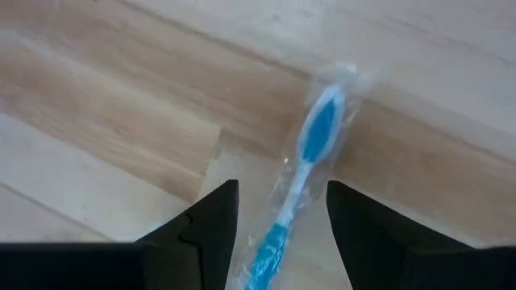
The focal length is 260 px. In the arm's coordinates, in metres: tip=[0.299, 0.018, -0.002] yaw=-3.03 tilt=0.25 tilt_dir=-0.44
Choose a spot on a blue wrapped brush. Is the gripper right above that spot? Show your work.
Blue wrapped brush: pixel (310, 149)
Spot straight below the gripper: (286, 181)
Offset right in the picture ~ 0.011 m
Offset up in the picture ~ 0.019 m
Picture right, in the arm's axes = (cos(yaw), sin(yaw)) = (cos(-3.03), sin(-3.03)) = (-0.994, -0.111)
Picture up, in the arm's axes = (-sin(yaw), cos(yaw)) = (0.111, -0.994)
Move = offset right * picture right + offset up * picture up = 0.011 * (-0.994, -0.111) + 0.019 * (0.111, -0.994) = (-0.009, -0.020) m
New position = tip + move = (0.299, 0.018) + (-0.009, -0.020) = (0.290, -0.002) m
Length of the move = sqrt((-0.009)**2 + (-0.020)**2) = 0.022 m
Lined up (within 0.02 m)? 0.022 >= 0.02, so no
